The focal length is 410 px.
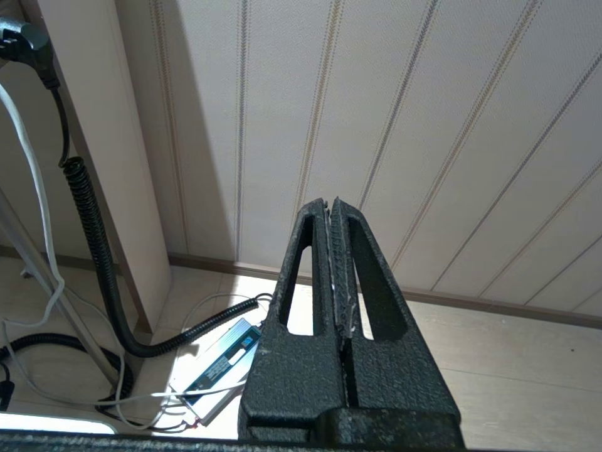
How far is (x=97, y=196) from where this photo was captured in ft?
1.830

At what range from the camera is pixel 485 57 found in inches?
21.13

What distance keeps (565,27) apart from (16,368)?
3.713ft

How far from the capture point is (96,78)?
0.491 metres

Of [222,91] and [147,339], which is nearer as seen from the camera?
[222,91]

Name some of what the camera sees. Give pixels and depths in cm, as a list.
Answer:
- floor (155, 325): 92.5 cm

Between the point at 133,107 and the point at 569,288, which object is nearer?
the point at 133,107

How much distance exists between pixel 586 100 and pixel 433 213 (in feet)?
0.984

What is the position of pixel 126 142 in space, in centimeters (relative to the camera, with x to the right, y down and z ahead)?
(-27.4, -13.0, 62.2)

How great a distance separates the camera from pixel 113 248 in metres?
0.651

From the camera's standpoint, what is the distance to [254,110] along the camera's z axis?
0.665 m

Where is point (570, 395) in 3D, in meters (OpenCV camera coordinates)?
(0.614, 0.388, 0.916)

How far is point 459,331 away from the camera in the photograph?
0.986m

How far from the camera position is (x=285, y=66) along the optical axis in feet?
1.960

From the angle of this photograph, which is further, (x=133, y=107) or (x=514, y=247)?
(x=514, y=247)

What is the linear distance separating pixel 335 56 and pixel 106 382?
784 millimetres

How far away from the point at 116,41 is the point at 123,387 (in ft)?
2.144

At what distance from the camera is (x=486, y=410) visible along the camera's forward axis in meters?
0.877
